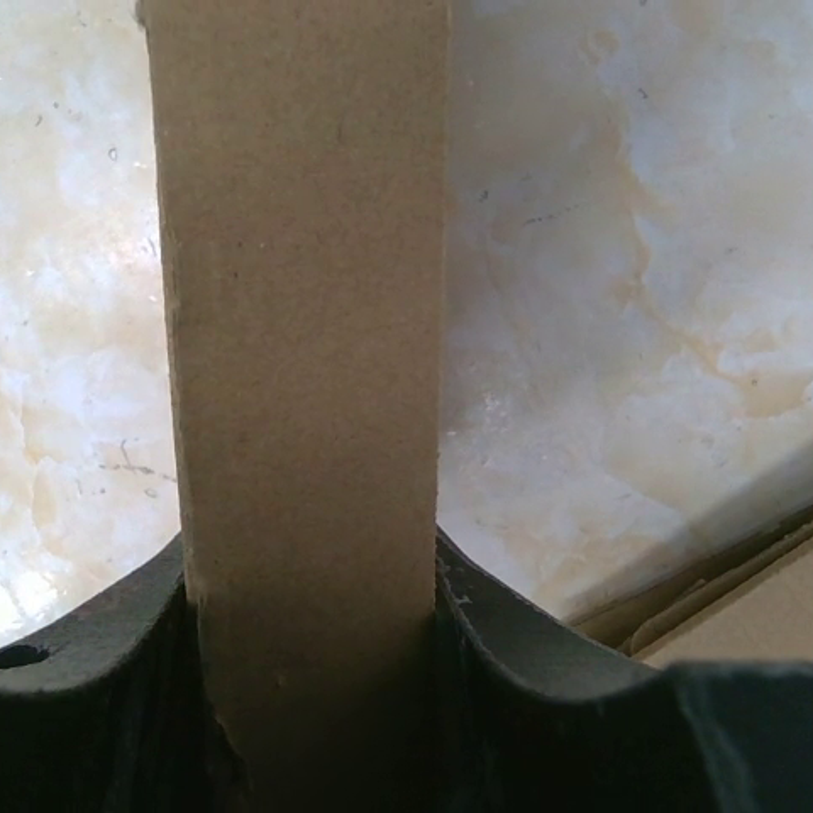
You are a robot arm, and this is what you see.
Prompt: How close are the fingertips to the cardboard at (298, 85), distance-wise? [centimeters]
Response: About 9.5 cm.

